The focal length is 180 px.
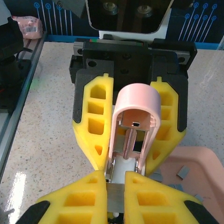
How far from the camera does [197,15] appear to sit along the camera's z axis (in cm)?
68.8

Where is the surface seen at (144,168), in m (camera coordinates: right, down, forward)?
(0.021, 0.036, 0.114)

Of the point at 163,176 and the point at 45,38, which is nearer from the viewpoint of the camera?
the point at 163,176

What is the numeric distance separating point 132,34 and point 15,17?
0.591m

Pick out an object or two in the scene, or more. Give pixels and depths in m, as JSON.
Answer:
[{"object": "loose strip", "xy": [181, 173], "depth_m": 0.319}, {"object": "pink tray", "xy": [215, 186], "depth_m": 0.305}, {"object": "stapler", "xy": [138, 98], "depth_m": 0.079}, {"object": "desk", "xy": [47, 117], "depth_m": 0.388}]

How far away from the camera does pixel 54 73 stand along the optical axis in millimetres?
496

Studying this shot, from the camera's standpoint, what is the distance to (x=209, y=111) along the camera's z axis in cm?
45.3

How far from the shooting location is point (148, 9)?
100 millimetres

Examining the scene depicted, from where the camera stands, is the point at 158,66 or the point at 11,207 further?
the point at 11,207

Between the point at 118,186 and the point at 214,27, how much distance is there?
0.847 m

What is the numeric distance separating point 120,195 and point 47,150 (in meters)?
0.273

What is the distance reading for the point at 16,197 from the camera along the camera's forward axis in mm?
272

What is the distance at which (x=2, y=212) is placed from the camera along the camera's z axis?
0.256 m

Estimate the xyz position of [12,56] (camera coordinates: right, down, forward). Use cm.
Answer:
(-21.8, -12.0, 39.7)

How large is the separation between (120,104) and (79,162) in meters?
0.264

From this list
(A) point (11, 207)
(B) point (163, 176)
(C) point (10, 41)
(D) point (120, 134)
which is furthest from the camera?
(C) point (10, 41)

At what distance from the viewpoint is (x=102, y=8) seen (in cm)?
10.0

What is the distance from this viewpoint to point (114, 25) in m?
0.112
